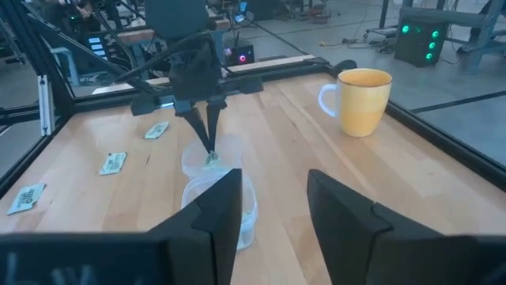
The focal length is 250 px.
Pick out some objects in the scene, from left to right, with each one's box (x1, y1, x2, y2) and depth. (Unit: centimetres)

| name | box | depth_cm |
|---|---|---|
| green white packet | [7, 184, 45, 215] | 41.7 |
| green white packet | [100, 152, 126, 175] | 47.4 |
| black computer tower | [225, 37, 255, 66] | 341.0 |
| yellow mug | [318, 69, 392, 137] | 41.8 |
| black computer tower | [395, 17, 447, 67] | 345.8 |

